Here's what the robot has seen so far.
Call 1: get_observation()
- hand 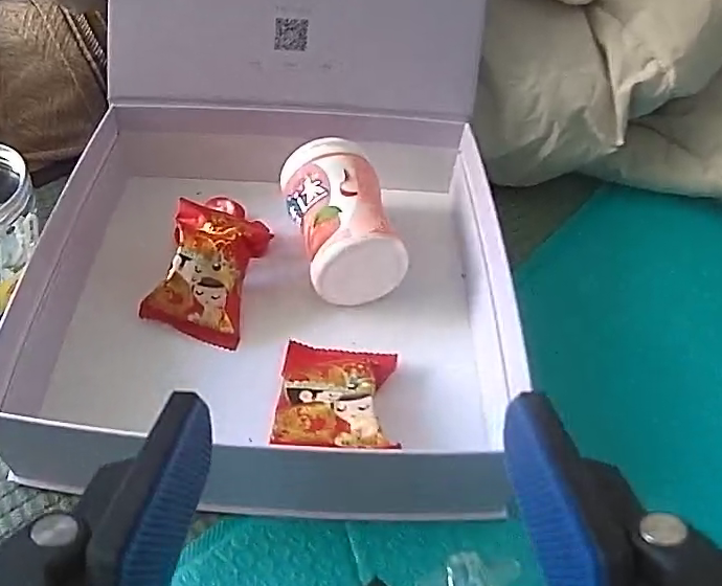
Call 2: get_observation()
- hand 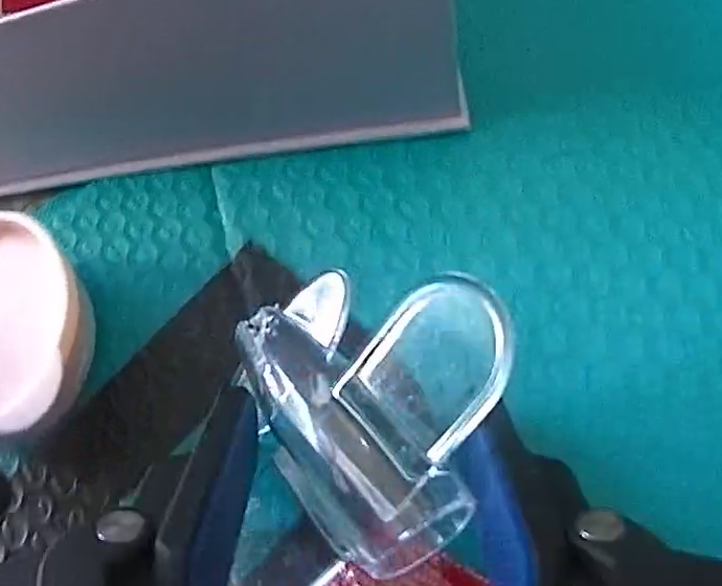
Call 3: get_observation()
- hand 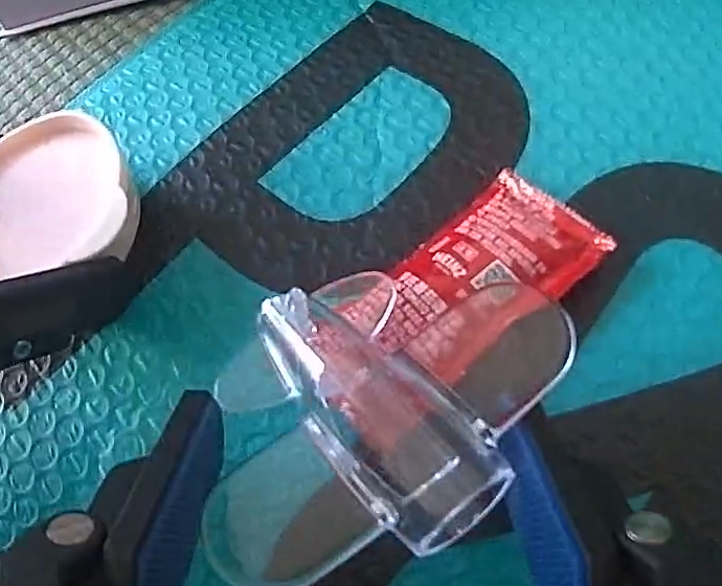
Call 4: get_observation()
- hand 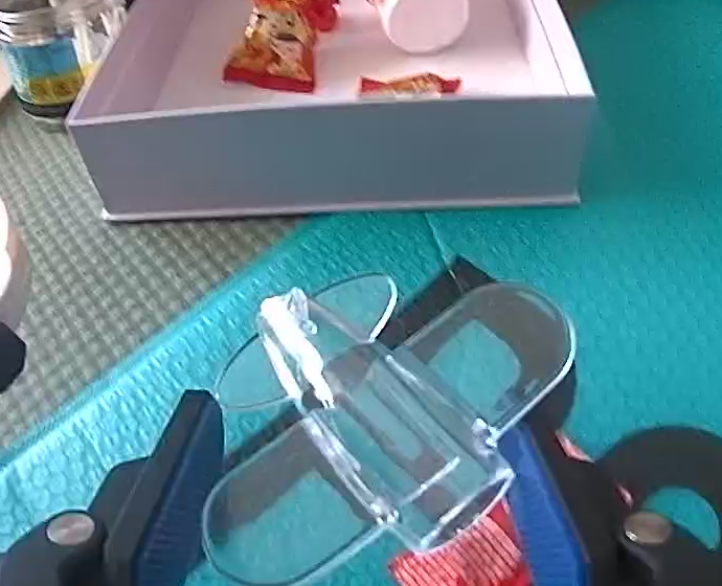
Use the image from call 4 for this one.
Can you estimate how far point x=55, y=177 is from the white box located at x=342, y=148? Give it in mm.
167
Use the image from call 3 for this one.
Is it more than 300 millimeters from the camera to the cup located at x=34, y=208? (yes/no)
no
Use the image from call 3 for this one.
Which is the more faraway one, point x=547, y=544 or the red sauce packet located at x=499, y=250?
red sauce packet located at x=499, y=250
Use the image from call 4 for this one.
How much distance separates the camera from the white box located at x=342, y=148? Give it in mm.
254
